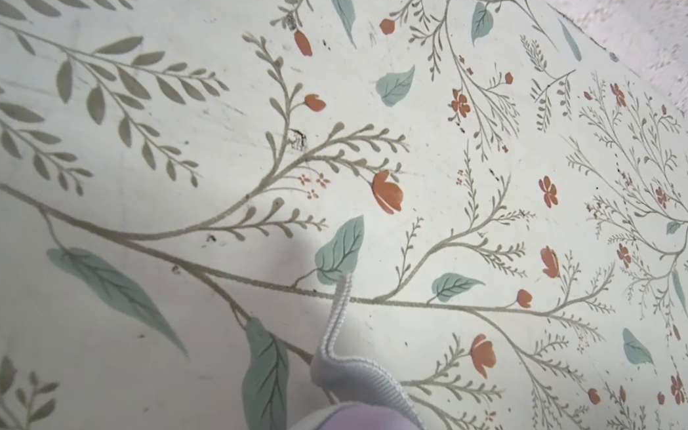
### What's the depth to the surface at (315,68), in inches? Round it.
7 inches

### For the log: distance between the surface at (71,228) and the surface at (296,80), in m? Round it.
0.09 metres

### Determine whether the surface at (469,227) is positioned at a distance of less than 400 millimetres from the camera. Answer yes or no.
Yes

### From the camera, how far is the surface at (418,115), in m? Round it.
0.20 metres

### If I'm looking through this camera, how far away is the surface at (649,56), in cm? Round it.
40 centimetres

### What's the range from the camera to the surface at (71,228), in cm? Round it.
11 centimetres

